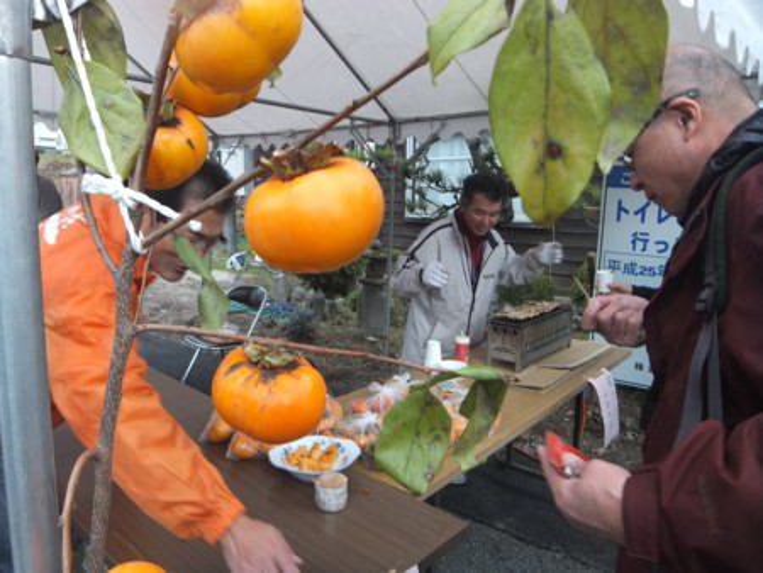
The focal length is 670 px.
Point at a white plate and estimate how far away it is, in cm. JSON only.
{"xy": [307, 441], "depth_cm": 128.9}
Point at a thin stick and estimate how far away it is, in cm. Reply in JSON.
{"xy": [273, 343], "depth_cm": 48.1}
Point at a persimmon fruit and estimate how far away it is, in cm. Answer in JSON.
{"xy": [316, 217], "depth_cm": 43.9}
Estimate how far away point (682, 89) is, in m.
0.87
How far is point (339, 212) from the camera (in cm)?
44.2
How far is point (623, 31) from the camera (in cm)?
40.4
